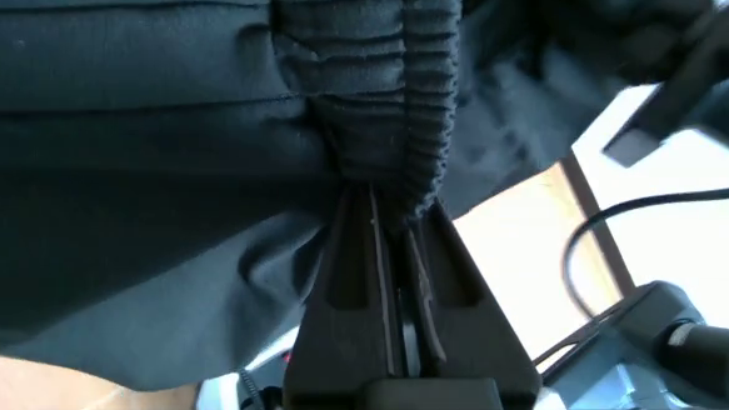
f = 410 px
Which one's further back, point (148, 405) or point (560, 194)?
point (560, 194)

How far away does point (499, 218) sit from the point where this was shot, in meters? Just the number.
1.52

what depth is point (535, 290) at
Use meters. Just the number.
1.50

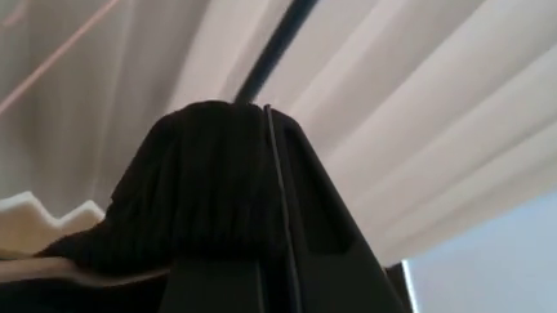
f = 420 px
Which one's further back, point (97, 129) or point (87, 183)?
point (87, 183)

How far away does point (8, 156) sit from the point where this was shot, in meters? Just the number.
0.96

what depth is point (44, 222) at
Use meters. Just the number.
1.17

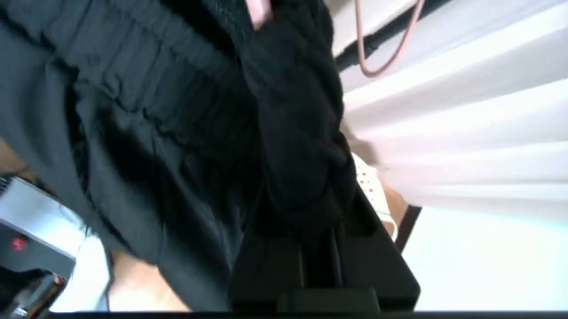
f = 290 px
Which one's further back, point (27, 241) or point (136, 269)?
point (136, 269)

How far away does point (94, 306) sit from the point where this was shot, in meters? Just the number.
0.73

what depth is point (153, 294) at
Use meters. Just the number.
1.01

